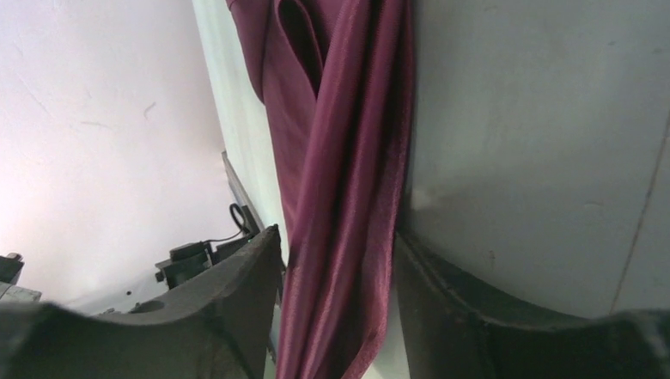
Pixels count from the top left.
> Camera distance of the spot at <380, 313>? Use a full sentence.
The distance from the camera to the spot at <380, 313> is 16 centimeters.
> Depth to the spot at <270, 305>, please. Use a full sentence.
The depth of the spot at <270, 305> is 12 centimeters.
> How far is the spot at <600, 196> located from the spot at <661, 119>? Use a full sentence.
The spot at <600, 196> and the spot at <661, 119> sit about 2 centimeters from each other.
